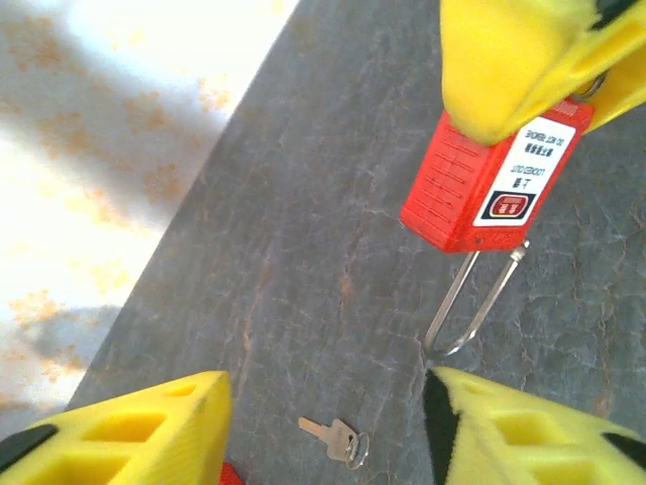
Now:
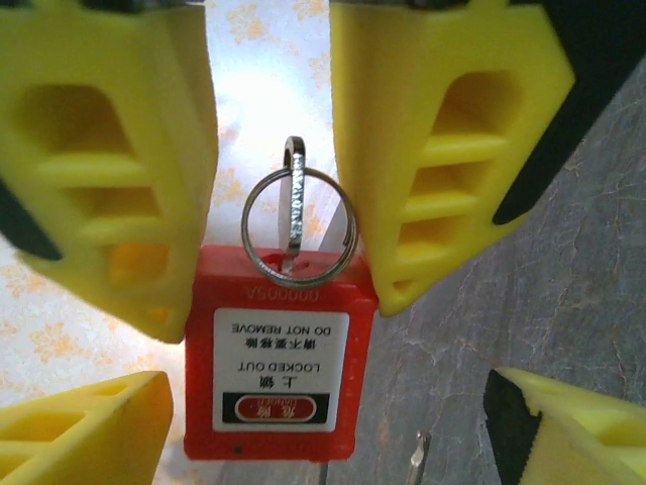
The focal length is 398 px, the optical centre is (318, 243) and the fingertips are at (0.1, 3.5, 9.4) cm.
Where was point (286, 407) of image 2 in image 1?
[514, 205]
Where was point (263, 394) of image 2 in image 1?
[510, 193]
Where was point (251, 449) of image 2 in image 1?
[484, 239]
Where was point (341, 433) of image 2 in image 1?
[527, 226]
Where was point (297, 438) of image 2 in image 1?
[507, 230]
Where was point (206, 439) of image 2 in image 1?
[465, 232]
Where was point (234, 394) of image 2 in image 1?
[498, 193]
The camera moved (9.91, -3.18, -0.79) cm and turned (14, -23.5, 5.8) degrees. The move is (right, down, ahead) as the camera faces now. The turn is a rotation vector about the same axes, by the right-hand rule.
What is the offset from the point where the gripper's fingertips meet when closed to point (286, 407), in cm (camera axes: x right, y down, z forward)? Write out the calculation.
In image 1: (514, 205)
Lens distortion: small
Without the rotation = (514, 205) rotated by (-14, 23.5, -5.8) degrees = (785, 271)
Parallax in x = 785 − 286 = 499 px
Pixels from centre = 785 − 318 = 467 px
Depth = (focal length × move right − pixels from centre × move ahead) ÷ parallax = (398 × 9.91 − 467 × (-0.79)) ÷ 499 = (3944.18 − (-368.93)) ÷ 499 = 4313.11 ÷ 499 = 8.6 cm
Right of the camera = (x − centre x) × depth ÷ focal length = (286 − 318) × 8.6 ÷ 398 = -0.7 cm
Down from the camera = (y − centre y) × depth ÷ focal length = (407 − 243) × 8.6 ÷ 398 = 3.5 cm
Offset = (right, down, depth) − fingertips = (-0.7, 3.5, 8.6) − (0.1, 3.5, 9.4) = (-0.8, 0.0, -0.8) cm
Would closing now pinch that exact spot? yes
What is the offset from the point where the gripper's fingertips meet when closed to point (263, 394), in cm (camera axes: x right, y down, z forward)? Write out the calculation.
In image 1: (510, 193)
Lens distortion: small
Without the rotation = (510, 193) rotated by (-14, 23.5, -5.8) degrees = (772, 255)
Parallax in x = 772 − 263 = 509 px
Pixels from centre = 772 − 318 = 454 px
Depth = (focal length × move right − pixels from centre × move ahead) ÷ parallax = (398 × 9.91 − 454 × (-0.79)) ÷ 509 = (3944.18 − (-358.66)) ÷ 509 = 4302.84 ÷ 509 = 8.5 cm
Right of the camera = (x − centre x) × depth ÷ focal length = (263 − 318) × 8.5 ÷ 398 = -1.2 cm
Down from the camera = (y − centre y) × depth ÷ focal length = (394 − 243) × 8.5 ÷ 398 = 3.2 cm
Offset = (right, down, depth) − fingertips = (-1.2, 3.2, 8.5) − (0.1, 3.5, 9.4) = (-1.3, -0.3, -0.9) cm
Would closing now pinch that exact spot? yes
